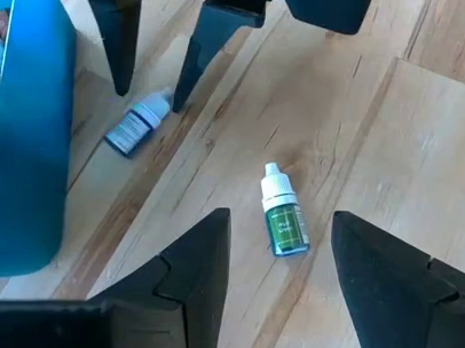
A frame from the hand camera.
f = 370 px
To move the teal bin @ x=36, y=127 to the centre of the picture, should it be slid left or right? Right
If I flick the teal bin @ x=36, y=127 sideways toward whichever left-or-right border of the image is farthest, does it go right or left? Right
